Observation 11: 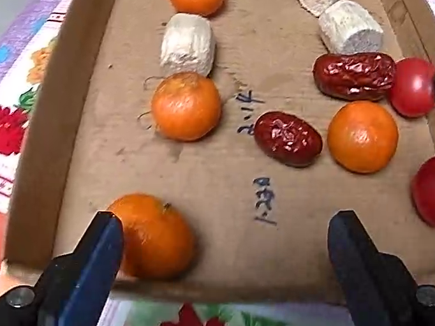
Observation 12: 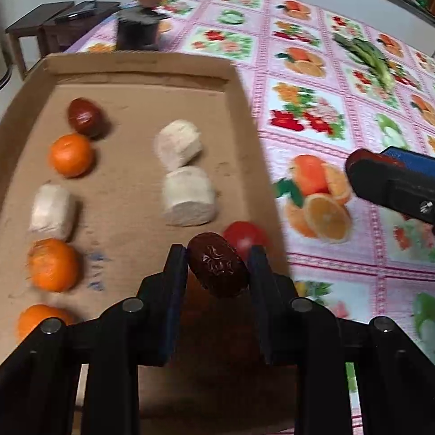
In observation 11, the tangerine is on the right.
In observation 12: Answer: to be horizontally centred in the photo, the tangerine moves right.
